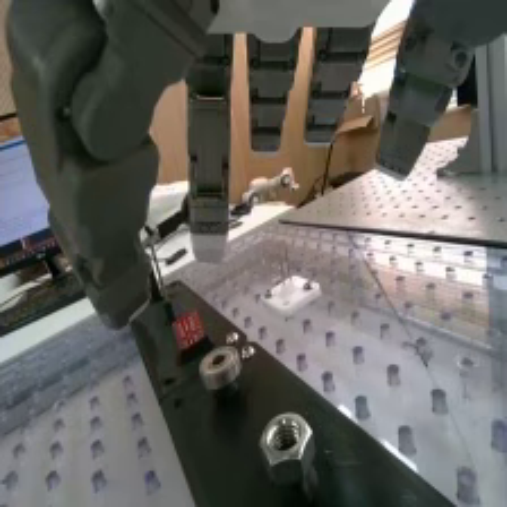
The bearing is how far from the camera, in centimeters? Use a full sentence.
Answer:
The bearing sits 16.6 centimetres from the camera.
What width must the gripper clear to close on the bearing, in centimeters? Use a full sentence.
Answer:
The bearing is approximately 2.3 centimetres in width.
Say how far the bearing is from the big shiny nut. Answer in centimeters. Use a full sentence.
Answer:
Taking depth into account, the bearing and the big shiny nut are 5.6 centimetres apart.
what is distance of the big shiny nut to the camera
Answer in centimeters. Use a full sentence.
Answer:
In this image, the depth of the big shiny nut is roughly 12.0 centimetres.
